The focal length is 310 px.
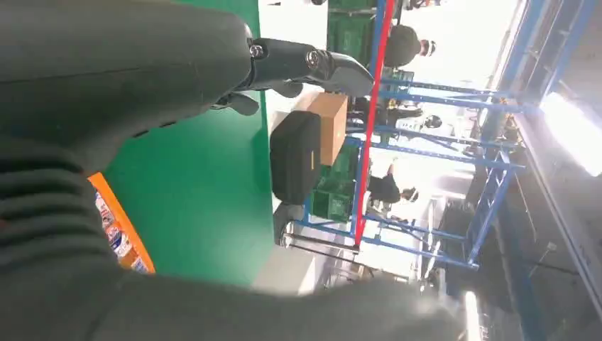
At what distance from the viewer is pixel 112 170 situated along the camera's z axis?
0.402 metres
